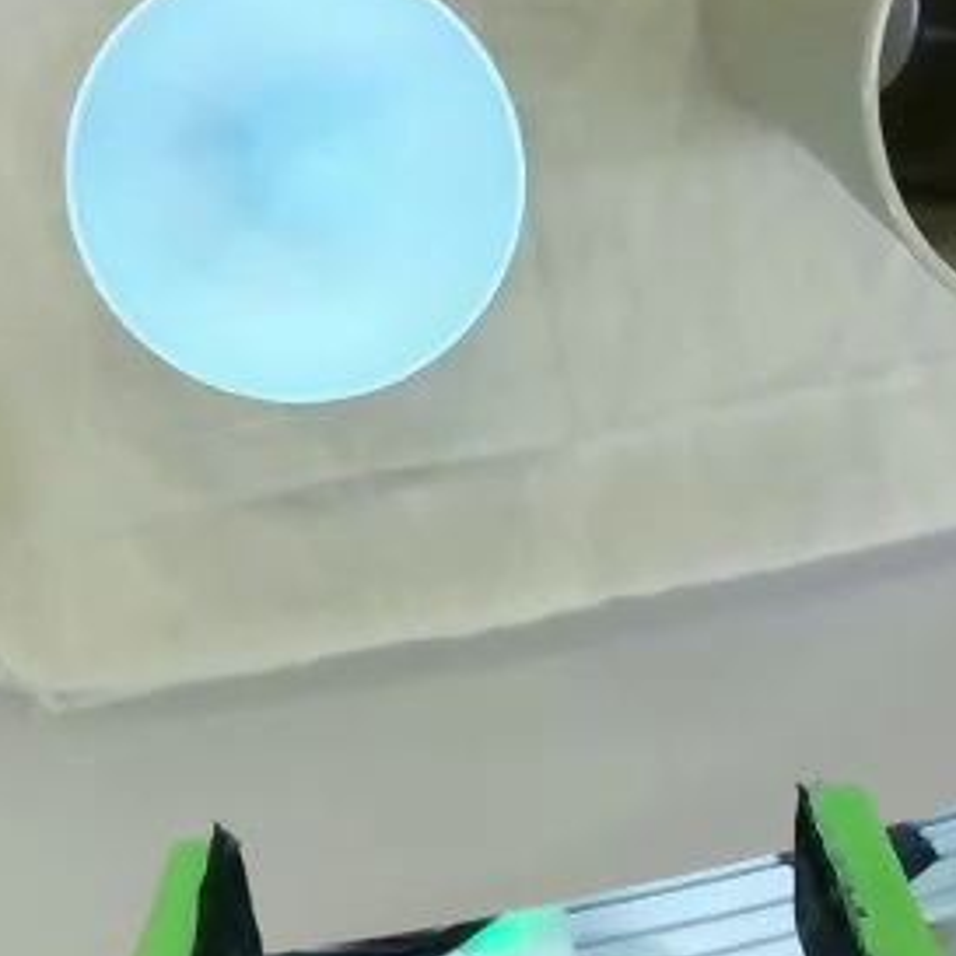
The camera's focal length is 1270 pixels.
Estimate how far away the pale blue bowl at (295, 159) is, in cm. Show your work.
Physical size ≈ 11.4 cm
Edge pixels: (68, 175), (523, 175)
Apparent size = 523 - 68 = 455 px
Distance = focal length · physical size / apparent size = 1270 · 11.4 / 455 = 31.8 cm
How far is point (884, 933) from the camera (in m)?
0.101
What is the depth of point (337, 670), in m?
0.425
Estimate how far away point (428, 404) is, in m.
0.382
